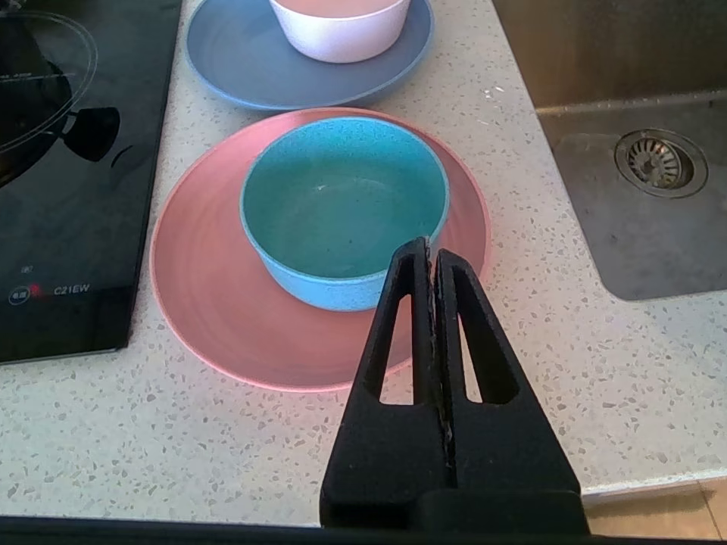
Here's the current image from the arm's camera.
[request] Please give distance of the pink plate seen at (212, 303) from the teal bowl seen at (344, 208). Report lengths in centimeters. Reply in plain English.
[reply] Approximately 9.8 centimetres.
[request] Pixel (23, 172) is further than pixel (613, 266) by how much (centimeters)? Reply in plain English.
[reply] Estimated 5.2 centimetres.
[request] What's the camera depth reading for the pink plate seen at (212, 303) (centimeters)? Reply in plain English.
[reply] It's roughly 28.4 centimetres from the lens.
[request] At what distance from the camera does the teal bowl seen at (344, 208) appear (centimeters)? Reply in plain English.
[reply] Somewhere near 30.8 centimetres.
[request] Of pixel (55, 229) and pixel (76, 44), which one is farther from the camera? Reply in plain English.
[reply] The more distant is pixel (76, 44).
